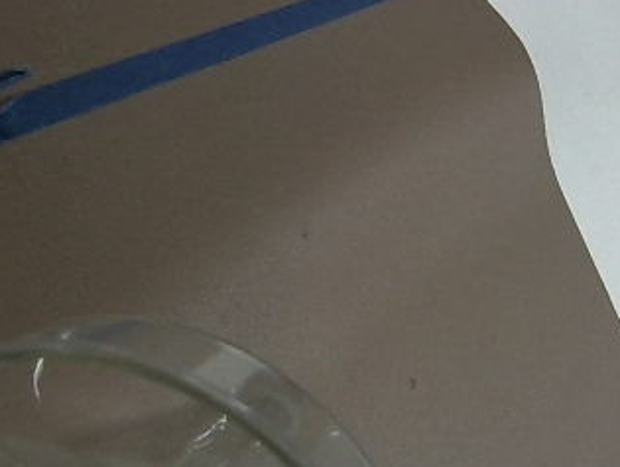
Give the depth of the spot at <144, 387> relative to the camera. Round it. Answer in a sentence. Relative to the camera, the spot at <144, 387> sits at a depth of 23 cm.
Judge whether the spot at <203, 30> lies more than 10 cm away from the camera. yes
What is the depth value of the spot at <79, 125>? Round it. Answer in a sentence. The range from the camera to the spot at <79, 125> is 23 cm.
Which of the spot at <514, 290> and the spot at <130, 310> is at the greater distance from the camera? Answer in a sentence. For the spot at <514, 290> versus the spot at <130, 310>, the deeper object is the spot at <514, 290>.
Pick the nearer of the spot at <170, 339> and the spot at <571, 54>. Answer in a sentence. Looking at the spot at <170, 339> and the spot at <571, 54>, the camera sits closer to the spot at <170, 339>.
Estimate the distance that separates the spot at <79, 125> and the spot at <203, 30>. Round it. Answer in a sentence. The distance separating the spot at <79, 125> and the spot at <203, 30> is roughly 5 cm.
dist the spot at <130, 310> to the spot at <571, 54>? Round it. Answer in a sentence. From the spot at <130, 310> to the spot at <571, 54> it is 41 cm.
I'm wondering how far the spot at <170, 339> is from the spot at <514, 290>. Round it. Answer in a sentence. The distance from the spot at <514, 290> to the spot at <170, 339> is 14 cm.
